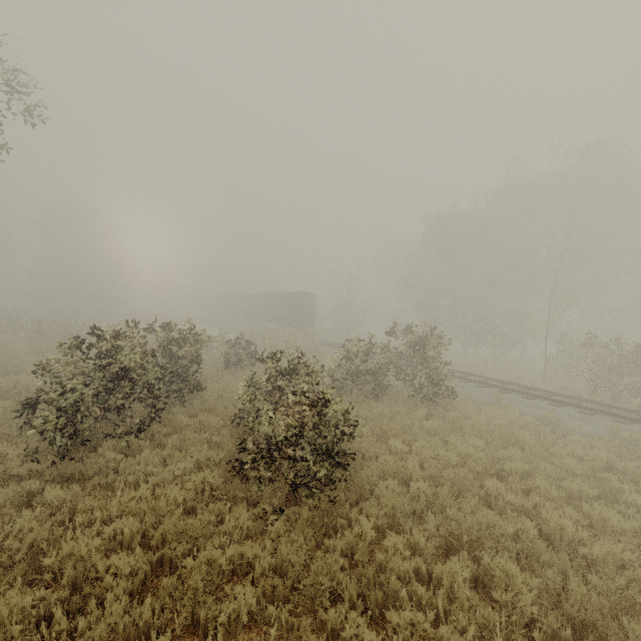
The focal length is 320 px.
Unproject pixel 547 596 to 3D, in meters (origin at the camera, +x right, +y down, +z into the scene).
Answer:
(2.95, 3.59, 4.17)

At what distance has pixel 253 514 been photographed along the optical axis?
598cm

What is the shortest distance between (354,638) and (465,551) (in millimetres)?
2269

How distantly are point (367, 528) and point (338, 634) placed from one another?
1.43 metres

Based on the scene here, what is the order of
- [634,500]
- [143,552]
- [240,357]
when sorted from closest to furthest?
[143,552] < [634,500] < [240,357]

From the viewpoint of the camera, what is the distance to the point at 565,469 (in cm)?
803

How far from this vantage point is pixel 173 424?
8828 millimetres

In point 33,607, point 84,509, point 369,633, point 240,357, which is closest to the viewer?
point 369,633

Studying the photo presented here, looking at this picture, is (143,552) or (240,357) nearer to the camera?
(143,552)

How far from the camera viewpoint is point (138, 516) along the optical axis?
5.37m

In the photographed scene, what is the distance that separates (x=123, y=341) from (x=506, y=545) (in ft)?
28.6

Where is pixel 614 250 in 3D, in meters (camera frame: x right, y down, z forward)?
(23.24, -5.50, 25.34)

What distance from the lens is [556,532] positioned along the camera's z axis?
5.44 metres

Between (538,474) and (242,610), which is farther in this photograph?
(538,474)

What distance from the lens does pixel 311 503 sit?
17.5ft

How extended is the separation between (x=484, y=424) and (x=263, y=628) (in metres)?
10.0

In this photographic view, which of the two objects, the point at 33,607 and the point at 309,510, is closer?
the point at 33,607

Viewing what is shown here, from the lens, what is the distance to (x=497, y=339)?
23953 millimetres

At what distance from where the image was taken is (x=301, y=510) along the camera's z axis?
17.0ft

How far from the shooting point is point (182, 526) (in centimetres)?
471
